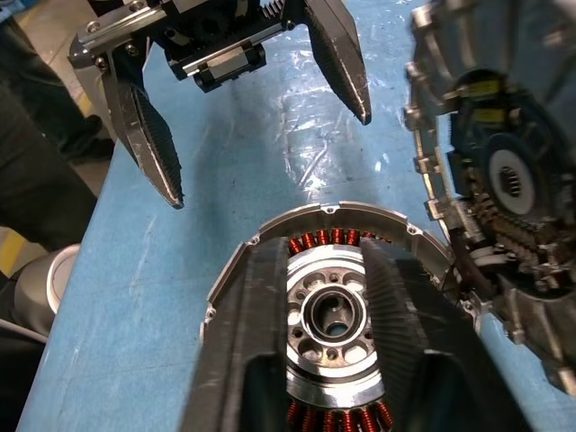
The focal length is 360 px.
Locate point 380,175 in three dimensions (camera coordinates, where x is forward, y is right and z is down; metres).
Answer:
(0.196, 0.053, -0.024)

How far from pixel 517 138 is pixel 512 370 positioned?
9.6 cm

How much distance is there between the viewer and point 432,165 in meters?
0.111

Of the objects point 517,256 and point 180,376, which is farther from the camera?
point 180,376

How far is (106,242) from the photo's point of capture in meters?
0.199

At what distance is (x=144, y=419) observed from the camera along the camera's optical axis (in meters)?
0.138

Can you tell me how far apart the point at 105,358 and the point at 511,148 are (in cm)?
17.0

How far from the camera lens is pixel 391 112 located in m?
0.227

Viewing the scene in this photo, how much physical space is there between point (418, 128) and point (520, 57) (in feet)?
0.142

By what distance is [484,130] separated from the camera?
8.4cm

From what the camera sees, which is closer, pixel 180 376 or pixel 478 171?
pixel 478 171

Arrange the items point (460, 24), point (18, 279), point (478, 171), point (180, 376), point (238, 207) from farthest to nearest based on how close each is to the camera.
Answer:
1. point (18, 279)
2. point (238, 207)
3. point (180, 376)
4. point (478, 171)
5. point (460, 24)

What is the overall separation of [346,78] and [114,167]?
176mm

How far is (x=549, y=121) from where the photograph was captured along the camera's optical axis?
0.064 meters

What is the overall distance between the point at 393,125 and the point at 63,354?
0.705 feet

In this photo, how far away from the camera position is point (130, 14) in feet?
0.454

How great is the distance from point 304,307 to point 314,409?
0.106ft

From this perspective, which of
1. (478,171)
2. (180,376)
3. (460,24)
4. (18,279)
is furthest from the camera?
(18,279)

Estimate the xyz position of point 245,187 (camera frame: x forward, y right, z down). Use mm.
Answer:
(206, -23, -18)

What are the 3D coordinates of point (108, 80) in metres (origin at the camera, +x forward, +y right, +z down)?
(0.140, -0.070, -0.055)

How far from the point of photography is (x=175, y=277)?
0.175m

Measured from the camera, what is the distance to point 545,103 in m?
0.062

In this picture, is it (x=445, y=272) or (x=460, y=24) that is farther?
(x=445, y=272)
